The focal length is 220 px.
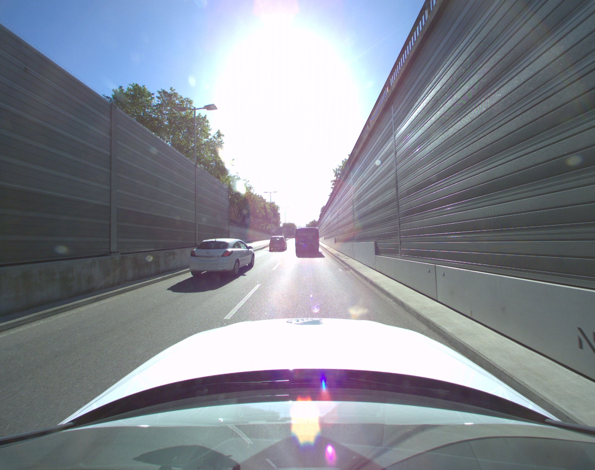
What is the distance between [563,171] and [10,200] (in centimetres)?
855

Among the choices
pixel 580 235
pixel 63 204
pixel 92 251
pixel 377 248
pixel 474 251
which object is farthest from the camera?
pixel 377 248

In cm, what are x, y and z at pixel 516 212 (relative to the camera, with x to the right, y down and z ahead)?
(268, -27, 278)

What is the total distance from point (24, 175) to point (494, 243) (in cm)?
857

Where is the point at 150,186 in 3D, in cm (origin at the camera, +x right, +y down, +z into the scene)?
(-557, -171, 823)

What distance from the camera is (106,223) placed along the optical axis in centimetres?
638

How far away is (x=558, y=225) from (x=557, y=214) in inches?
4.7

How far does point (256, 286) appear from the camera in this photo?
6.72m

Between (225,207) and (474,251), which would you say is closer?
(474,251)

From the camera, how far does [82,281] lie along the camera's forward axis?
5449 millimetres

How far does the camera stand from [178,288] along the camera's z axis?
262 inches

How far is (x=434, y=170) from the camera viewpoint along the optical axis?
14.8ft

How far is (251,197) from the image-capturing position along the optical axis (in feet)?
210

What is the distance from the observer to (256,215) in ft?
252

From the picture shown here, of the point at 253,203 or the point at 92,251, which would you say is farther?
the point at 253,203

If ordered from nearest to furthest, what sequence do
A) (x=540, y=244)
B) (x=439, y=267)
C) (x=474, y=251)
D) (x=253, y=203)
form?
(x=540, y=244) → (x=474, y=251) → (x=439, y=267) → (x=253, y=203)

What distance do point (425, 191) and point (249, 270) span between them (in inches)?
290

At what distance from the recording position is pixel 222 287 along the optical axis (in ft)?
22.4

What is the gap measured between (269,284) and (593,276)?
6371 mm

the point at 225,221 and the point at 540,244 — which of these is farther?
the point at 225,221

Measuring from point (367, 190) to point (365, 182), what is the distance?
46cm

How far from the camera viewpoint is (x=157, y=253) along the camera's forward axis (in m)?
8.25

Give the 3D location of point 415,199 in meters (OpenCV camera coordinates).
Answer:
(2.74, -0.81, 5.34)
